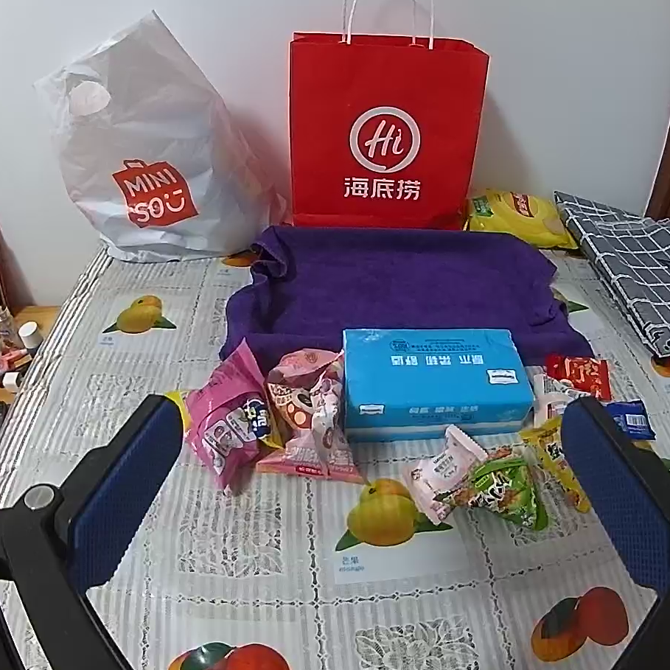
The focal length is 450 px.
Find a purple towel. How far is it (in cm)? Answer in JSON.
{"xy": [320, 281], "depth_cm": 53.8}
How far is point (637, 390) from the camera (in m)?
0.415
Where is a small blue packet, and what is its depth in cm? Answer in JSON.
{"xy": [631, 419], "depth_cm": 36.6}
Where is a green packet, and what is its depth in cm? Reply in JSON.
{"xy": [500, 485], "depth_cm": 28.7}
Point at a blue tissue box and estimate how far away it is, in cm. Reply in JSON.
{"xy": [410, 382], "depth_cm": 34.7}
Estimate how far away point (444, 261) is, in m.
0.585
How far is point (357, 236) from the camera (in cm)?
58.0
